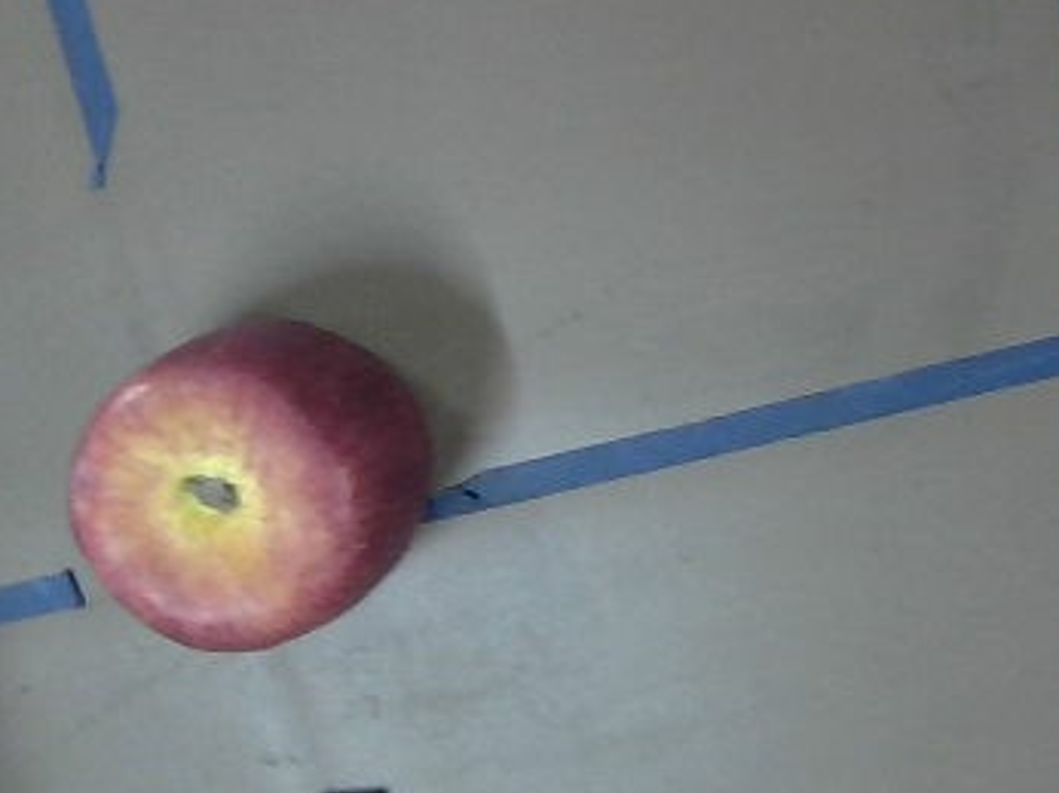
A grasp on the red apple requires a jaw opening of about 7.8 cm.
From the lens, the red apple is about 30.3 cm away.
